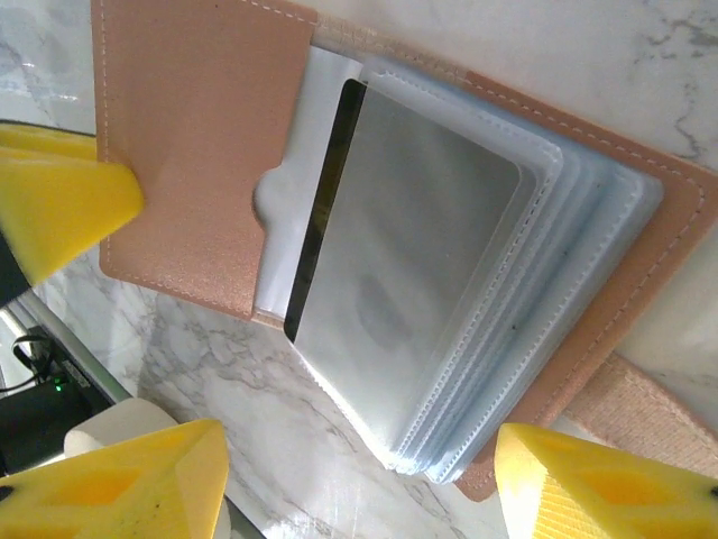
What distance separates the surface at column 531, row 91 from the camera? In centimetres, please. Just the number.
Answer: 10
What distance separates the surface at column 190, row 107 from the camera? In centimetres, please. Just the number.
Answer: 13
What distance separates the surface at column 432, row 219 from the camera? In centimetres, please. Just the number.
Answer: 10
